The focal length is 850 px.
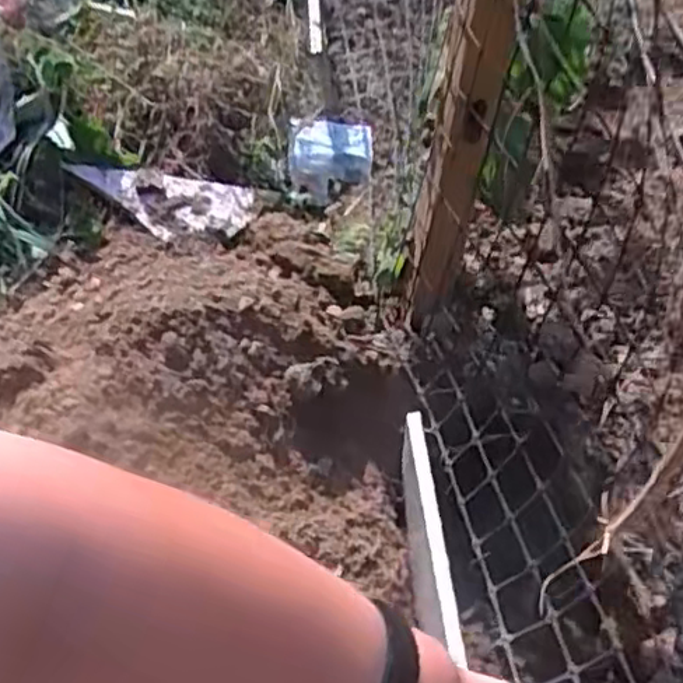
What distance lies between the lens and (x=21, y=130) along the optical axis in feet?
2.589

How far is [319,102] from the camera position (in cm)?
90.2

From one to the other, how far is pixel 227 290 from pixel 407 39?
1.381 ft

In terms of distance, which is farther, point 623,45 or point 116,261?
point 623,45

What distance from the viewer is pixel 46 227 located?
30.73 inches

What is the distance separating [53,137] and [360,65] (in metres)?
0.311

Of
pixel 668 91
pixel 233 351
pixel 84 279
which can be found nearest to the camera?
pixel 233 351

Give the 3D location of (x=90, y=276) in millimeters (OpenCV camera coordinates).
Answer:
(-210, -54, 723)

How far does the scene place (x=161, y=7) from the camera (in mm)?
944

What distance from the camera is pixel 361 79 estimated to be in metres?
0.871

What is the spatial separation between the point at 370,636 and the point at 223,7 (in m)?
0.793

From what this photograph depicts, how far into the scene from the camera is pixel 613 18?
89.1cm

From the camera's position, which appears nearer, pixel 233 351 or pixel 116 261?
pixel 233 351

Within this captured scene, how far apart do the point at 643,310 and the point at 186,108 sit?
45.8 centimetres

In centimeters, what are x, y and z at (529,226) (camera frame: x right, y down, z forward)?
(15.8, -9.7, 71.9)

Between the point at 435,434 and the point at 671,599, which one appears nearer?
the point at 671,599

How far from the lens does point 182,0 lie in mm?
954

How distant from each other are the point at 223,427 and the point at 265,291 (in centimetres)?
12.3

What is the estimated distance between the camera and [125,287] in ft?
2.209

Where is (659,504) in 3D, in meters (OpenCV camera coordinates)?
(0.215, 0.110, 0.566)

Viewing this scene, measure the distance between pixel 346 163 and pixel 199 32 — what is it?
0.231m

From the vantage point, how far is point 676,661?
19.98 inches

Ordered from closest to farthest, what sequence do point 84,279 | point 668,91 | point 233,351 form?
1. point 233,351
2. point 84,279
3. point 668,91
